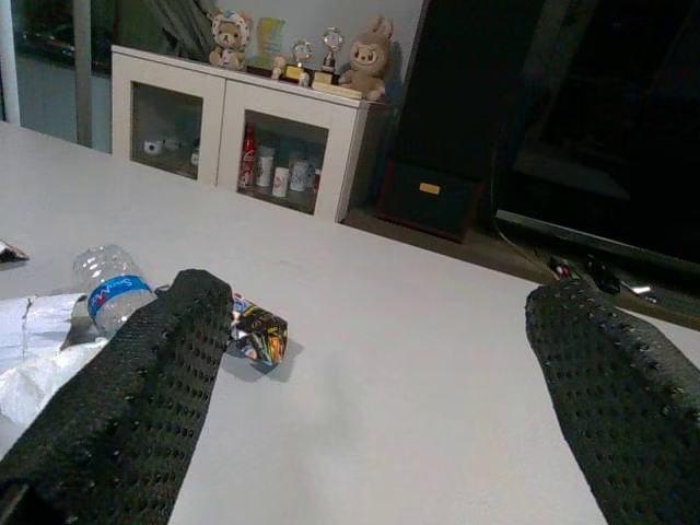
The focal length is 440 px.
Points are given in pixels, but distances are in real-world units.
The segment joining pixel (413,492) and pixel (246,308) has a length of 0.182 metres.
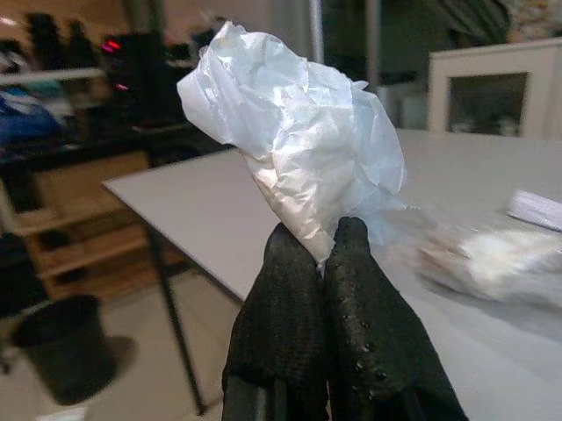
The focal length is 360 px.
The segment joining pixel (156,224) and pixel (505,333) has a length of 0.412 metres.
